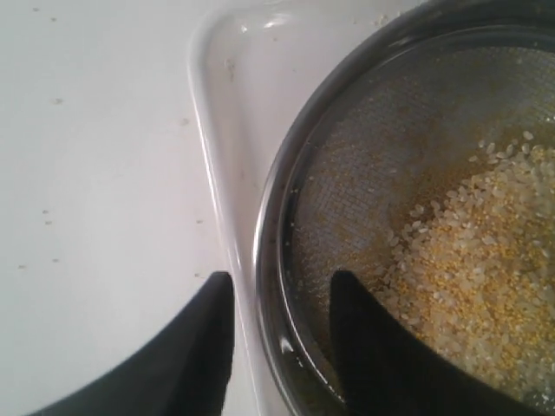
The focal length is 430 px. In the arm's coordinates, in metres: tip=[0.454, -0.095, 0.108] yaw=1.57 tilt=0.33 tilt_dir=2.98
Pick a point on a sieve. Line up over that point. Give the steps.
Sieve: at (457, 73)
Going straight down, the gripper lands at: (270, 252)
Offset right in the picture ≈ 0.084 m
Offset up in the picture ≈ 0.081 m
Picture right, in the arm's axes = (cos(yaw), sin(yaw)) = (cos(1.57), sin(1.57)) = (0.001, 1.000)
Picture up, in the arm's axes = (-sin(yaw), cos(yaw)) = (-1.000, 0.001)
Move = offset right * picture right + offset up * picture up = 0.084 * (0.001, 1.000) + 0.081 * (-1.000, 0.001) = (-0.081, 0.084) m
Goal = tip + move = (0.454, -0.095) + (-0.081, 0.084) = (0.373, -0.011) m
Length of the move = sqrt((-0.081)^2 + 0.084^2) = 0.117 m
Lined up before moving (within 0.02 m)? 0.117 >= 0.02, so no
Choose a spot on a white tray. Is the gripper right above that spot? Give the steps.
White tray: at (261, 58)
Going straight down, the gripper lands at: (270, 252)
Offset right in the picture ≈ -0.004 m
Offset up in the picture ≈ 0.090 m
Picture right, in the arm's axes = (cos(yaw), sin(yaw)) = (cos(1.57), sin(1.57)) = (0.001, 1.000)
Picture up, in the arm's axes = (-sin(yaw), cos(yaw)) = (-1.000, 0.001)
Move = offset right * picture right + offset up * picture up = -0.004 * (0.001, 1.000) + 0.090 * (-1.000, 0.001) = (-0.090, -0.004) m
Goal = tip + move = (0.454, -0.095) + (-0.090, -0.004) = (0.364, -0.099) m
Length of the move = sqrt((-0.090)^2 + (-0.004)^2) = 0.090 m
Lined up (within 0.02 m)? 0.090 >= 0.02, so no
